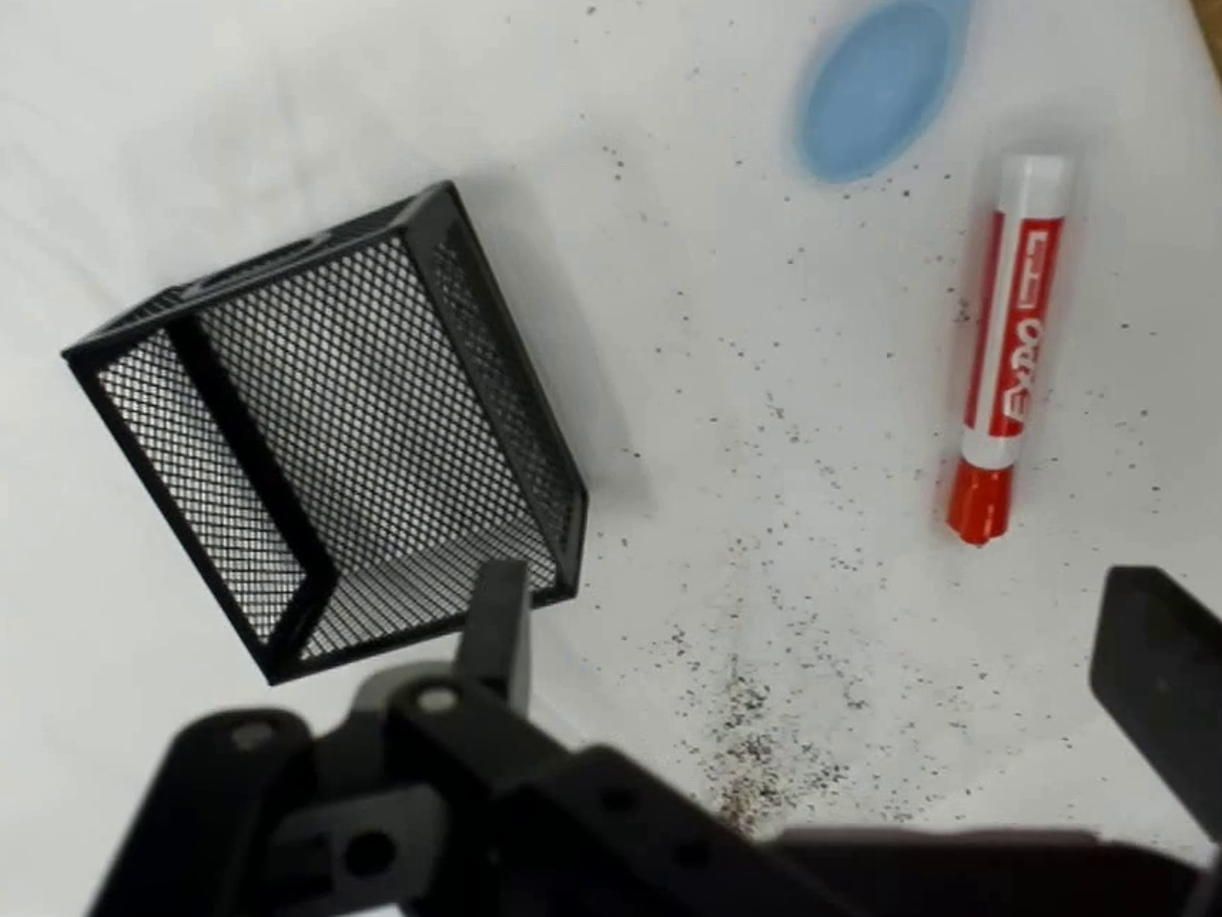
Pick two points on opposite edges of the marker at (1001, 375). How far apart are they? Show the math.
Physical size ~ 11.8 cm
Endpoints: (973, 544), (1040, 154)
Apparent size = sqrt((1040 - 973)**2 + (544 - 154)**2) = 396 px
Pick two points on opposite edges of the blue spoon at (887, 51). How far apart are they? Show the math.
Physical size ~ 3.1 cm
Endpoints: (854, 26), (945, 97)
Apparent size = sqrt((945 - 854)**2 + (97 - 26)**2) = 115 px
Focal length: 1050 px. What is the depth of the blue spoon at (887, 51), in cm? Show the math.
Depth = focal length * physical size / apparent size = 1050 * 3.1 / 115 = 28.3 cm
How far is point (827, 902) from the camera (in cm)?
7.7
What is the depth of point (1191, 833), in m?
0.388
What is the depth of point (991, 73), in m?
0.279
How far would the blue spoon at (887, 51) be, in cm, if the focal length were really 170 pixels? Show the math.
Depth = focal length * physical size / apparent size = 170 * 3.1 / 115 = 4.6 cm
